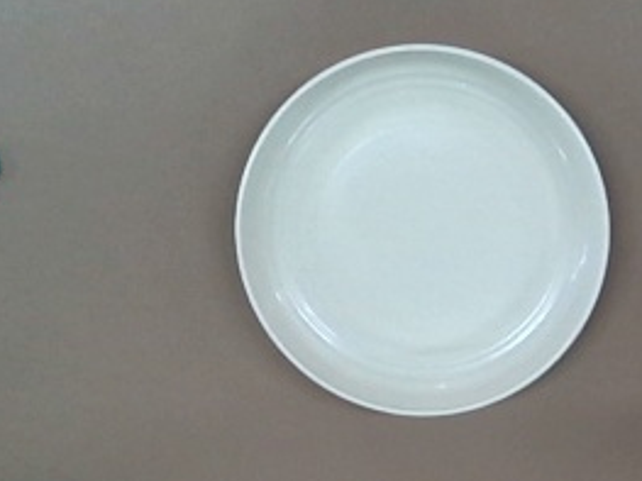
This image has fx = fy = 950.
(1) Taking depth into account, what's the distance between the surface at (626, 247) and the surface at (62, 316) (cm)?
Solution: 32.2
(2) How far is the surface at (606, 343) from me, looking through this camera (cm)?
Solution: 52.2
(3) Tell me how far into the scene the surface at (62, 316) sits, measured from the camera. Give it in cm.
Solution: 56.5
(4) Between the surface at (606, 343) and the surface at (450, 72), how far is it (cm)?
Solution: 17.4
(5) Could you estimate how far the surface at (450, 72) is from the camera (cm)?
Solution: 49.5
